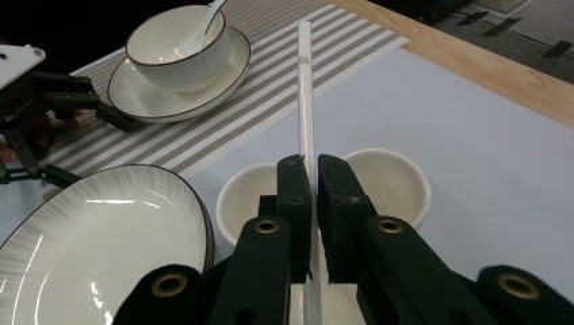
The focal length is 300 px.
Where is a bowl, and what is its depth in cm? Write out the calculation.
Pixel: (393, 180)
Endpoints: (373, 149), (420, 224)
Span in pixels = sqrt((420 - 373)^2 + (224 - 149)^2) = 89 px
Actual span: about 5.6 cm
Depth = focal length * actual span / span in pixels = 300 * 5.6 / 89 = 18.9 cm
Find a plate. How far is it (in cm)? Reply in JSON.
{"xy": [156, 104], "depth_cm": 35.8}
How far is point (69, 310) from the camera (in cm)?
22.8
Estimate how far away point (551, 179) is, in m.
0.237
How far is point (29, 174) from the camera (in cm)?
27.3
